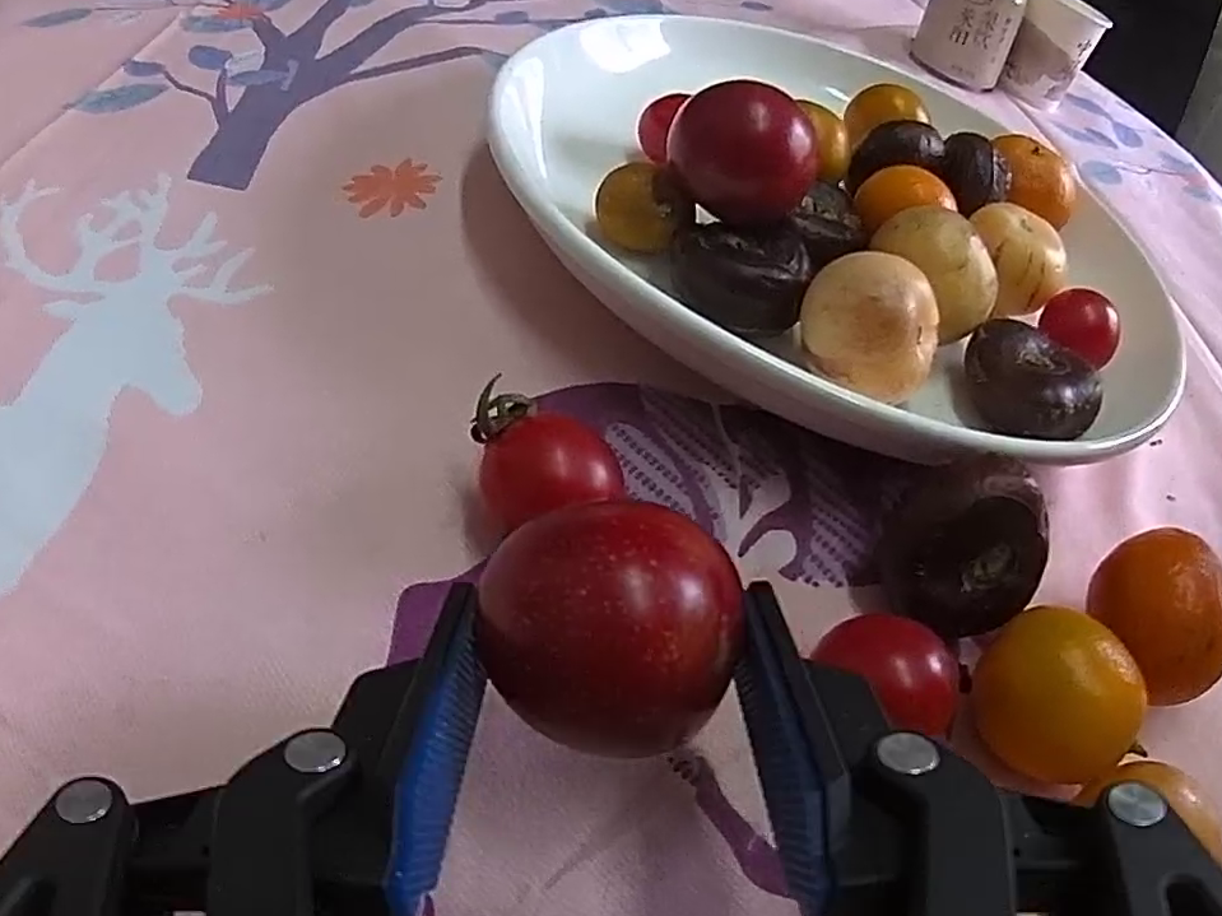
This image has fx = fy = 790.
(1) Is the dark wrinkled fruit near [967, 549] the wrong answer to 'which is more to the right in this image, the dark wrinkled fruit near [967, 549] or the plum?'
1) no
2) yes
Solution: 1) no
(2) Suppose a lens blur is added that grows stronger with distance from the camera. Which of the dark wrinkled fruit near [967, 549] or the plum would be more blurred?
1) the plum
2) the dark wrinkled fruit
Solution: 2) the dark wrinkled fruit
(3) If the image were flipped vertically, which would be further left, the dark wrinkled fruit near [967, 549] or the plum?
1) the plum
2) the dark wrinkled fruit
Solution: 1) the plum
